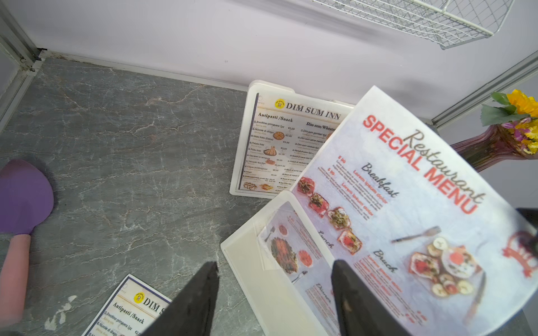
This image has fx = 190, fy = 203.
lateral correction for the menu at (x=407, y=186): Right
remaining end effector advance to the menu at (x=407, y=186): 59 millimeters
